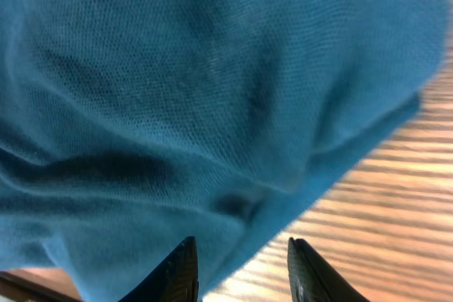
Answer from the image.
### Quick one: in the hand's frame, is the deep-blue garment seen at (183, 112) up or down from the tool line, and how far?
3.9 cm up

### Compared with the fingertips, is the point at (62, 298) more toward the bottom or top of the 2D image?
bottom

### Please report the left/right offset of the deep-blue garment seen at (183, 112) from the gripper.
2.7 cm left

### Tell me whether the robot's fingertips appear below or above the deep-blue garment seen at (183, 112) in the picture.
below

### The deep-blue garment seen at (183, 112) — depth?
11.0 cm

